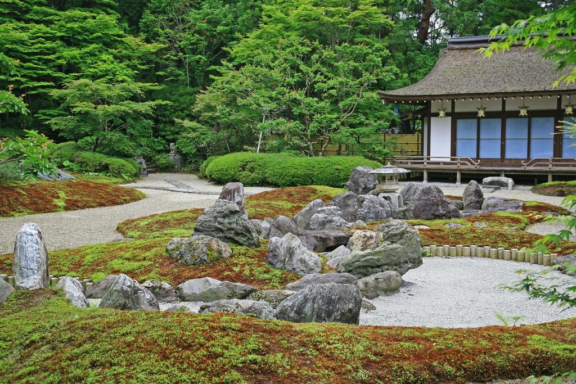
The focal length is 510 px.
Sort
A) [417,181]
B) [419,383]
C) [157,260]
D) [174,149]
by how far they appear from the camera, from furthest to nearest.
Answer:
[174,149], [417,181], [157,260], [419,383]

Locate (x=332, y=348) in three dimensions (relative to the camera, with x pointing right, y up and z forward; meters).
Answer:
(0.33, -1.16, 3.75)

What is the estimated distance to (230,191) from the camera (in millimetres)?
10672

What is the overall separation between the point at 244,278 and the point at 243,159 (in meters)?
14.4

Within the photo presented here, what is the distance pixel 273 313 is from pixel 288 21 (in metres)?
21.4

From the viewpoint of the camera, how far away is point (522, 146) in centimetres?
2088

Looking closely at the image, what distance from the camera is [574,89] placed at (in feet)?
59.6

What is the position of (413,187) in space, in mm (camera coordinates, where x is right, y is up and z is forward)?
(3664, 131, 14844)

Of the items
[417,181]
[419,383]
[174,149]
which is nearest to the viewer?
[419,383]

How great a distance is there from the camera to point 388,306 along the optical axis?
20.3 ft

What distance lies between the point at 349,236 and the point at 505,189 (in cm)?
1164

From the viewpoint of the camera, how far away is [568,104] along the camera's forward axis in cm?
1969

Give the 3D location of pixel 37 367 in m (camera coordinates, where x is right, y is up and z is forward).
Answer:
(-1.68, -1.18, 3.41)

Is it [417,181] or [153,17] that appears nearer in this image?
[417,181]

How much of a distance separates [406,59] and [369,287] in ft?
72.7

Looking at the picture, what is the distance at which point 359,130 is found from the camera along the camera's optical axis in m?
21.8

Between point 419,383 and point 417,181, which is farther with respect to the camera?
point 417,181

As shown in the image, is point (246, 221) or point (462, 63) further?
point (462, 63)

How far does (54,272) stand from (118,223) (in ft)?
15.2

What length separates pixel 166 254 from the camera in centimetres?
731

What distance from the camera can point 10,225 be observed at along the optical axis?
11.2 m

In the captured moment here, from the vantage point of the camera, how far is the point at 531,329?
4.46 m

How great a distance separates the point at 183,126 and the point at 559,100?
60.4 feet
